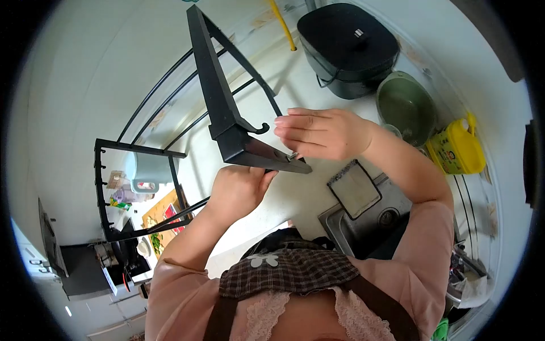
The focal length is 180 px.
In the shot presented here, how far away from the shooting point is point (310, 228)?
0.532m

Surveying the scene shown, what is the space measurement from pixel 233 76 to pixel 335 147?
58.6cm

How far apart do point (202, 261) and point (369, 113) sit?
0.603m

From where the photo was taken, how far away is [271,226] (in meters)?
0.580

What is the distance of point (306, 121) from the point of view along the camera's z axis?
218mm

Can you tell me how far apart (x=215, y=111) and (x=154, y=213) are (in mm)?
948

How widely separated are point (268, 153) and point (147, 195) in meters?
0.901

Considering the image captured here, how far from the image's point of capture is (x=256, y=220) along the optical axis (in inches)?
23.38

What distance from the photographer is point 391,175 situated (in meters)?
0.236

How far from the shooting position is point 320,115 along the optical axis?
8.61 inches

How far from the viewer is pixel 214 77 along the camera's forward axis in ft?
0.477

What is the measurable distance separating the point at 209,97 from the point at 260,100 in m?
0.577

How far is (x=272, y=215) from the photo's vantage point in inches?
22.75

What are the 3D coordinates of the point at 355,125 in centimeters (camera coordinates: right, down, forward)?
(11.3, -5.3, 21.4)

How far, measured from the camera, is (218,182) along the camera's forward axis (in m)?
0.274

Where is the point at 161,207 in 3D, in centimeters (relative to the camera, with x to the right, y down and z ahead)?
(-58.5, 22.8, 76.9)

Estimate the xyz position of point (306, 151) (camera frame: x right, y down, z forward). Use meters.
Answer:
(0.046, -0.017, 0.232)
